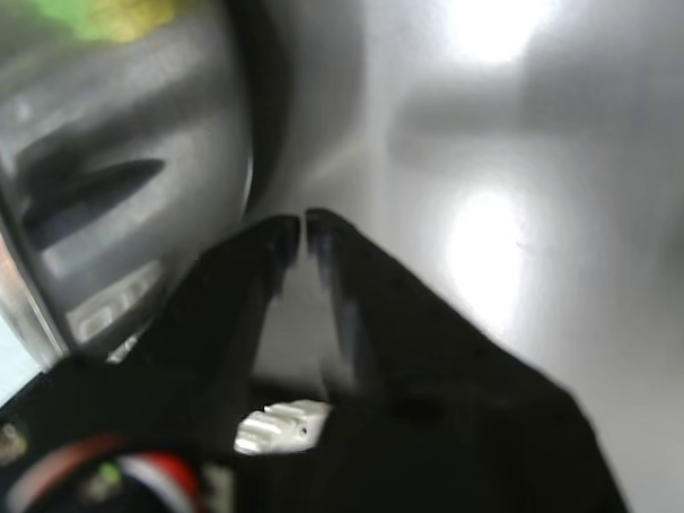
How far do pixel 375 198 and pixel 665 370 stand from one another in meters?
0.115

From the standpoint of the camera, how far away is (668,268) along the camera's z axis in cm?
10.8

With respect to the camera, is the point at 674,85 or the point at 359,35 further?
the point at 359,35

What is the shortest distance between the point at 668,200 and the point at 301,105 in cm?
11.6

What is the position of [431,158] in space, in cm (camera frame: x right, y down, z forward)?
(2.6, -2.8, 13.7)

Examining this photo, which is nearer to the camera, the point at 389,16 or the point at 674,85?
the point at 674,85

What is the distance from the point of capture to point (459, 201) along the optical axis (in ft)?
0.459

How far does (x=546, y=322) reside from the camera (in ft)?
0.475

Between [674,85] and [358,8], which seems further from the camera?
[358,8]

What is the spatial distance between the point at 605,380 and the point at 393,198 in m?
0.096

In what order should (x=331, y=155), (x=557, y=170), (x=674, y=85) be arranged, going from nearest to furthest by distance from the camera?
1. (x=674, y=85)
2. (x=557, y=170)
3. (x=331, y=155)

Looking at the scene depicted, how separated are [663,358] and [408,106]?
0.112m

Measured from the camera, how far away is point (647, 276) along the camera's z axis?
0.114 metres

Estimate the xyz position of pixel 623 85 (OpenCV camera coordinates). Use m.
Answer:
(0.066, -0.040, 0.091)

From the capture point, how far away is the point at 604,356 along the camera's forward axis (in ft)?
0.448

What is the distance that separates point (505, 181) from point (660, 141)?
0.157 feet

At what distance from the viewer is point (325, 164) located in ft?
0.536

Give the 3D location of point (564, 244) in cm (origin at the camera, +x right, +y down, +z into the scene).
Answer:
(6.3, -0.4, 12.6)

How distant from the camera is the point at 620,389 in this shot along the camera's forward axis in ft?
0.455

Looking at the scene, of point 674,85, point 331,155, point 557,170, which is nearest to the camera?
point 674,85

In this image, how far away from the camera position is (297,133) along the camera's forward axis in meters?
0.163

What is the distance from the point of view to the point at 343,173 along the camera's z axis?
0.161 metres

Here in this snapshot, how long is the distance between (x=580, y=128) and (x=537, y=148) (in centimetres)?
1.4
